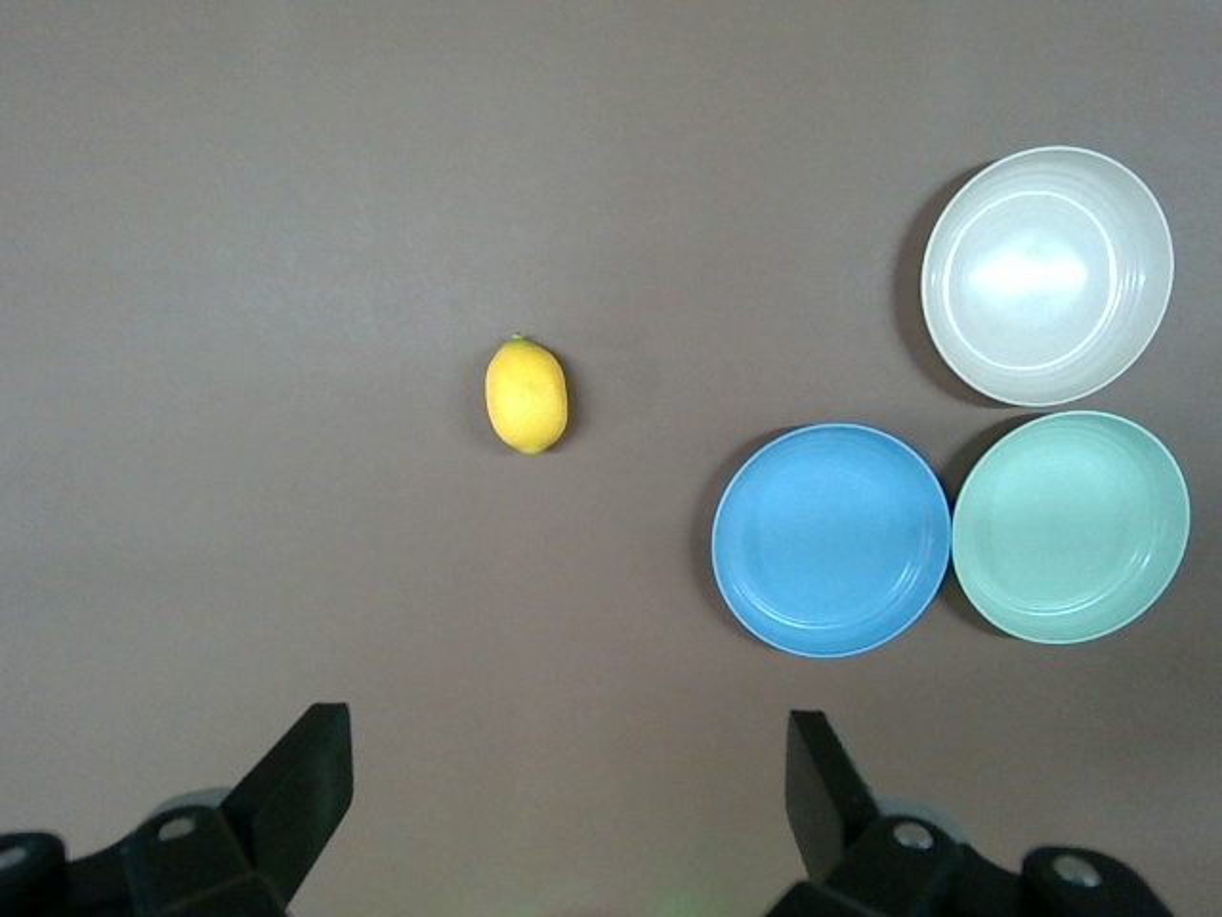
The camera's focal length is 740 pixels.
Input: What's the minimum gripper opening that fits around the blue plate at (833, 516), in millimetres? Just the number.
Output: 197
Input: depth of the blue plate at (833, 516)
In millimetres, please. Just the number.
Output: 623
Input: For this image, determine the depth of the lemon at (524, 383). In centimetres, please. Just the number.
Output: 55.0
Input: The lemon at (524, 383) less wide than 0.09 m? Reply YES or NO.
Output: YES.
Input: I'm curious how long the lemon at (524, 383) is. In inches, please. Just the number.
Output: 3.4
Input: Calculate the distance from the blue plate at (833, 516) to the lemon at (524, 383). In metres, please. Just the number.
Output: 0.282
